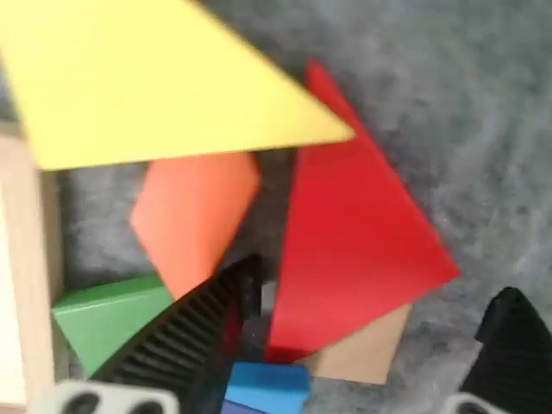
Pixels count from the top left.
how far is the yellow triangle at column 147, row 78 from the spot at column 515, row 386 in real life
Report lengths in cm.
9.2

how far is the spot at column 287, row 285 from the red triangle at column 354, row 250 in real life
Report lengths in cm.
2.1

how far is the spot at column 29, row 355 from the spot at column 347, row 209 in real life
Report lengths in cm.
10.8

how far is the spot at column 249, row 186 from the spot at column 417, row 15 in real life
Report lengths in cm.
5.3

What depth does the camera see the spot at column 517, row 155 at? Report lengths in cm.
9.8

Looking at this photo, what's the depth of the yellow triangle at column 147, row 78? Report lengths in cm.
7.4

